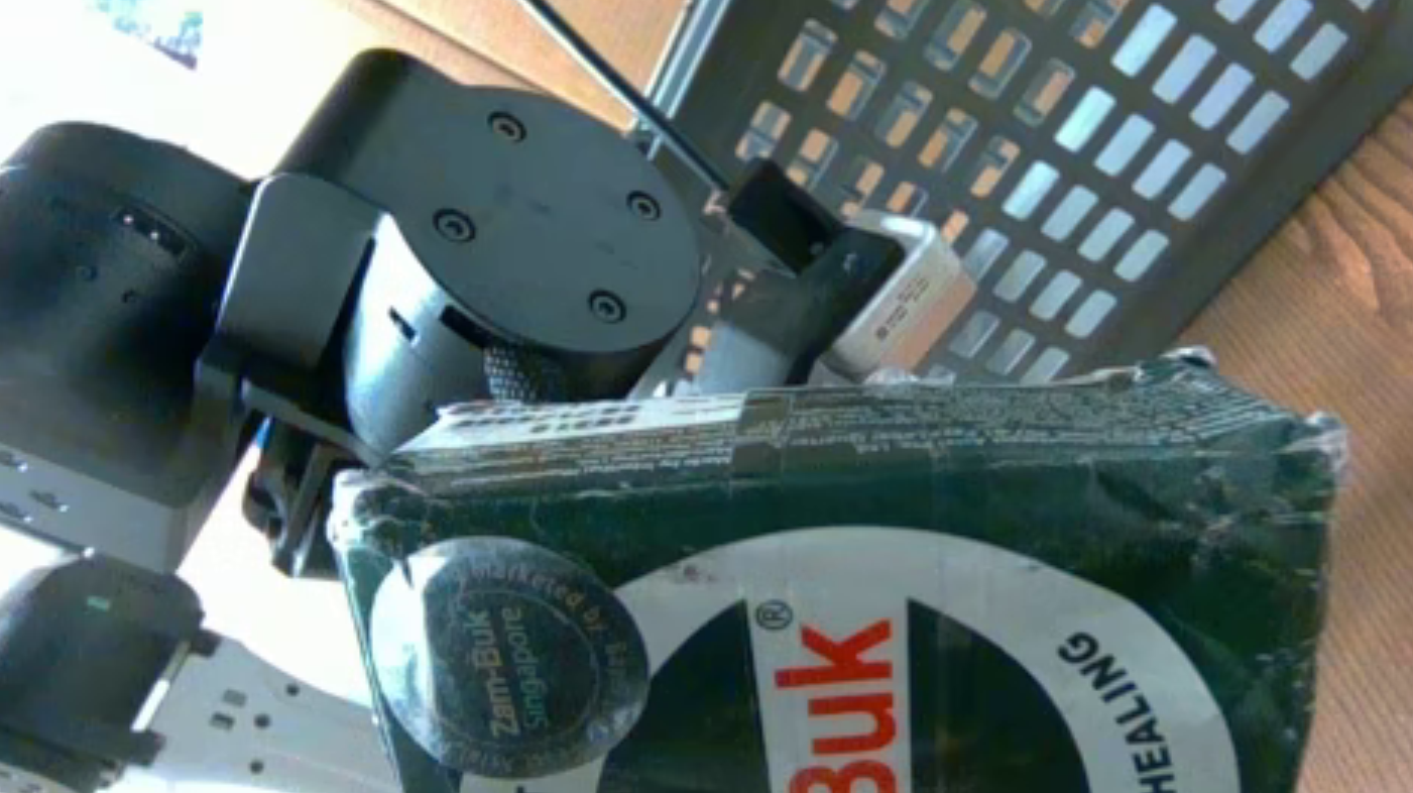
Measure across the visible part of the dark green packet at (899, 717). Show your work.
True size ≈ 5.9 cm
Endpoints: (385, 717), (1308, 717)
Apparent size = 1308 - 385 = 923 px
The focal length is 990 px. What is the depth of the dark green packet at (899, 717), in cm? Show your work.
Depth = focal length · true size / apparent size = 990 · 5.9 / 923 = 6.3 cm
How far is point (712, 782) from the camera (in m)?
0.064
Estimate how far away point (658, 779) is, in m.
0.064
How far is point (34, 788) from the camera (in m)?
0.371
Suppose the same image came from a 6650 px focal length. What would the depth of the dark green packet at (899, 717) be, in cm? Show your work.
Depth = focal length · true size / apparent size = 6650 · 5.9 / 923 = 42.5 cm
